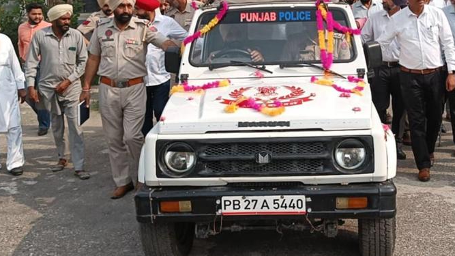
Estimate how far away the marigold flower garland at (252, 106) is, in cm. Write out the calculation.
Edges: (226, 104), (285, 109)
Physical size ≈ 38.8 cm
Apparent size = sqrt((285 - 226)^2 + (109 - 104)^2) = 59 px
Focal length ≈ 680 px
Depth = focal length * physical size / apparent size = 680 * 38.8 / 59 = 447.2 cm
